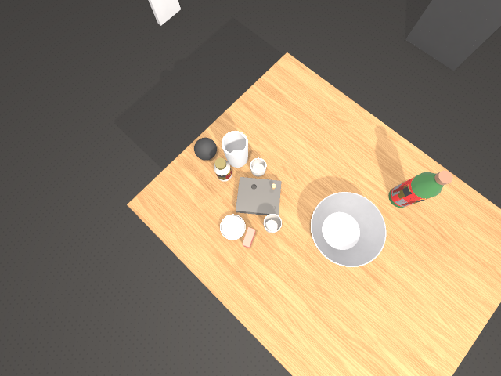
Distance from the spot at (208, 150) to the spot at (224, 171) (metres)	0.086
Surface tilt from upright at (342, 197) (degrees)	33
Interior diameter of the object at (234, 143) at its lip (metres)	0.061
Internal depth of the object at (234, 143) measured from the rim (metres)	0.106
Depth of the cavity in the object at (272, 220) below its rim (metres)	0.068
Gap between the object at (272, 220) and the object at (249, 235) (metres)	0.024
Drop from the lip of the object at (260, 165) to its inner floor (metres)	0.033
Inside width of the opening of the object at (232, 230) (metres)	0.068
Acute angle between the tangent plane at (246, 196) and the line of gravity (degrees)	90
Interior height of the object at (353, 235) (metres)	0.061
